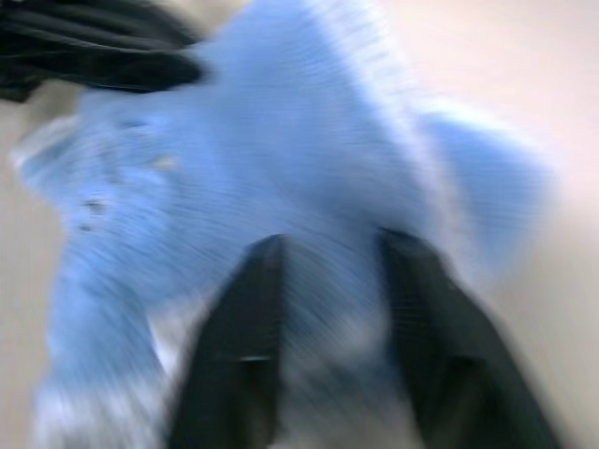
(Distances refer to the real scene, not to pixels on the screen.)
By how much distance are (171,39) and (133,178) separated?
0.159ft

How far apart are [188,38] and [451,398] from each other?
4.99 inches

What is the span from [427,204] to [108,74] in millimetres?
114

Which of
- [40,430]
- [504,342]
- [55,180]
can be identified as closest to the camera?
[504,342]

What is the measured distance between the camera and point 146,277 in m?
0.101

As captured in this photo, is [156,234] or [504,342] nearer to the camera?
[504,342]

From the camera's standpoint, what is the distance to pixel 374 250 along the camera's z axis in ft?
0.304

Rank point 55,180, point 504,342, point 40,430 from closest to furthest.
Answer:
point 504,342 → point 40,430 → point 55,180

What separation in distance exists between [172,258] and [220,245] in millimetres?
14

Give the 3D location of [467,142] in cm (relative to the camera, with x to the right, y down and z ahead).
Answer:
(4.5, -2.1, 9.7)

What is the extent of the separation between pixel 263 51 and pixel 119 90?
51 millimetres

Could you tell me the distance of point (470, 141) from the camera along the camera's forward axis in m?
0.097

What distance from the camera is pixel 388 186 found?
0.315 feet

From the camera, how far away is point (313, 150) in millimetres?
105

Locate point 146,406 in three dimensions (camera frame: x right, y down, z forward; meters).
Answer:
(-0.034, 0.042, 0.084)

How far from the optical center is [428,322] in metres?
0.067

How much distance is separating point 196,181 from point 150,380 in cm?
5.6

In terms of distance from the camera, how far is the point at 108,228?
0.353 ft

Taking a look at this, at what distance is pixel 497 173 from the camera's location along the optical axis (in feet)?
0.312

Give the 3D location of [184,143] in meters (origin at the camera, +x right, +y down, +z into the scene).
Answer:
(-0.035, -0.026, 0.118)

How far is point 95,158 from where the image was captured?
0.395 ft

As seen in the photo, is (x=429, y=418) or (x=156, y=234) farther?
(x=156, y=234)

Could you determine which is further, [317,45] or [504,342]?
[317,45]
